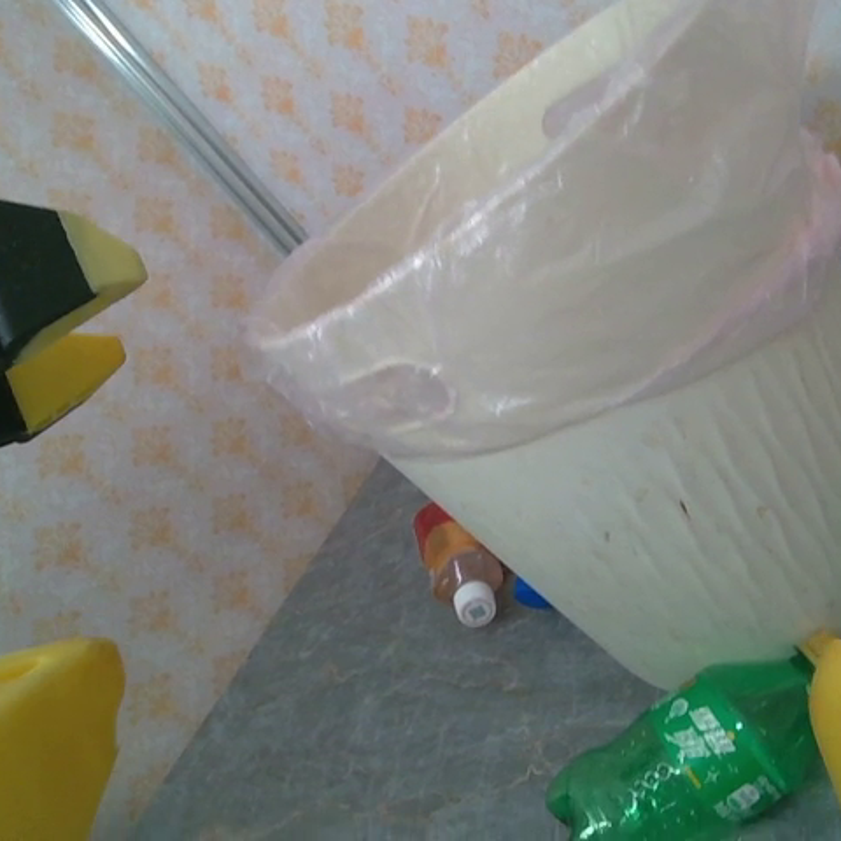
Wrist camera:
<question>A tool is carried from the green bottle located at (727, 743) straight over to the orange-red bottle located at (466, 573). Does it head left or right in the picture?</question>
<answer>left</answer>
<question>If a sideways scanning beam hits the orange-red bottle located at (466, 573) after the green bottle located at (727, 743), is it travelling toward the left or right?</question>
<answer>left</answer>
